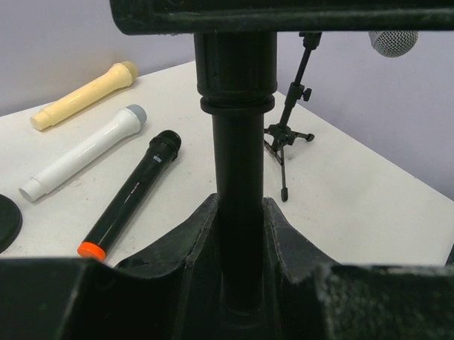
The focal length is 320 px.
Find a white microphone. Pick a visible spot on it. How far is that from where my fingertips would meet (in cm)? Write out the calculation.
Where the fingertips would meet: pixel (243, 202), depth ≈ 14.9 cm
White microphone: pixel (125, 124), depth ≈ 54.7 cm
Ahead = object depth - fingertip depth = 54.7 - 14.9 = 39.8 cm
Right of the fingertips ≈ -21.4 cm
Down from the fingertips ≈ -8.8 cm
Straight-line distance = sqrt(ahead^2 + right^2 + down^2) = sqrt(39.8^2 + (-21.4)^2 + (-8.8)^2) = 46.0 cm
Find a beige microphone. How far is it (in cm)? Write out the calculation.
Location: (121, 74)
Edges: (31, 123), (136, 67)
Apparent size = sqrt((136 - 31)^2 + (123 - 67)^2) = 119 px
True size ≈ 23.1 cm
Distance = focal length * true size / apparent size = 320 * 23.1 / 119 = 62.1 cm
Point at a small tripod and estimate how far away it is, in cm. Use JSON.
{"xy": [279, 130], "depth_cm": 57.4}
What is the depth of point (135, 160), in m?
0.54
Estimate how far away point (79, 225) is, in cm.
43.4
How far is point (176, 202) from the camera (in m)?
0.50
